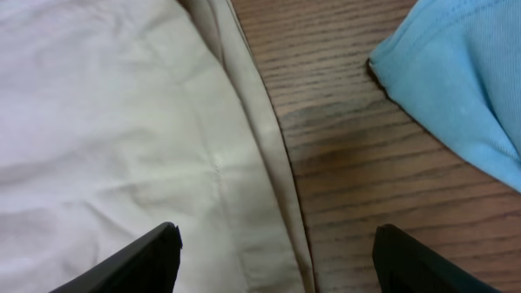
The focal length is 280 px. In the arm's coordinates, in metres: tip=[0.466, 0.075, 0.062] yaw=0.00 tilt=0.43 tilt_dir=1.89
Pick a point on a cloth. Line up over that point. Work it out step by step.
Cloth: at (463, 64)
Going straight down, the gripper lands at: (293, 192)
Offset right in the picture ≈ 0.085 m
Offset up in the picture ≈ 0.069 m
Picture right, in the arm's axes = (cos(yaw), sin(yaw)) = (cos(0.00), sin(0.00)) = (1.000, 0.000)
Picture up, in the arm's axes = (-sin(yaw), cos(yaw)) = (0.000, 1.000)
Move = offset right * picture right + offset up * picture up = 0.085 * (1.000, 0.000) + 0.069 * (0.000, 1.000) = (0.085, 0.069) m
Target = tip + move = (0.466, 0.075) + (0.085, 0.069) = (0.551, 0.144) m
Distance to move = sqrt(0.085^2 + 0.069^2) = 0.109 m
Lined up before moving (within 0.02 m)? 0.109 >= 0.02, so no
